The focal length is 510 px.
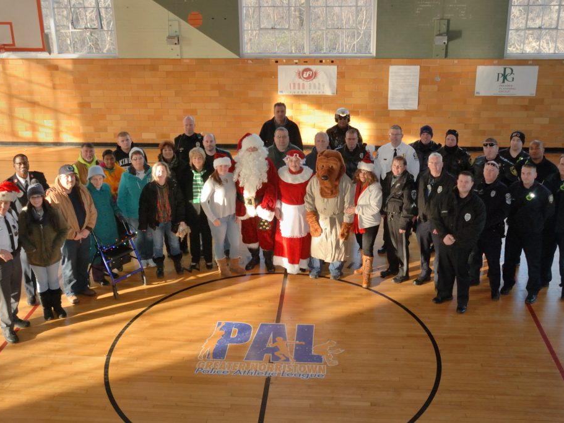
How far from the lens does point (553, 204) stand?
5525 millimetres

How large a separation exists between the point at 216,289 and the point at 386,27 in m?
9.10

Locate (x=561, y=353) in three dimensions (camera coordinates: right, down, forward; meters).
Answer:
(2.70, 1.38, 4.91)

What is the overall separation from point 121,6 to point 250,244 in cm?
919

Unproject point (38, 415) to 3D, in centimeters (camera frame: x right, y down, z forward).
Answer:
(-200, 168, 417)

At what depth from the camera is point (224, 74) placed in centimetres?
1335

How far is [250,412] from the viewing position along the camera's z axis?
4.16 meters

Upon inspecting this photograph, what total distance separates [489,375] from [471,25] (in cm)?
1025

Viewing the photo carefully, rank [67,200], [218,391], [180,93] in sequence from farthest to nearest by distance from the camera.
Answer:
[180,93] > [67,200] > [218,391]

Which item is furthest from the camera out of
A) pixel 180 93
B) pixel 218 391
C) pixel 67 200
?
pixel 180 93

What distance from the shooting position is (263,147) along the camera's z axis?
6.29 m

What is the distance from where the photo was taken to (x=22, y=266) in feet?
19.0

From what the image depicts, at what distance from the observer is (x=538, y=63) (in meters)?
12.6

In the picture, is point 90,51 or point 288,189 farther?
point 90,51

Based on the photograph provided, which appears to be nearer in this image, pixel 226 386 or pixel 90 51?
pixel 226 386

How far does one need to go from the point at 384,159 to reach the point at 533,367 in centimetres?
314

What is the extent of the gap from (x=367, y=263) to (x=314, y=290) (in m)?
0.73

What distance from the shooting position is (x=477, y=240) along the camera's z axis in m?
5.66

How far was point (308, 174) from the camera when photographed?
243 inches

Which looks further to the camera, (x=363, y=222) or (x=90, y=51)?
(x=90, y=51)

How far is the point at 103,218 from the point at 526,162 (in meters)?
4.95

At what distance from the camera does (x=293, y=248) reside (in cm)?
639

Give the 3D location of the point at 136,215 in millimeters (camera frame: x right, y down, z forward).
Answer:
(-1863, 48, 6499)
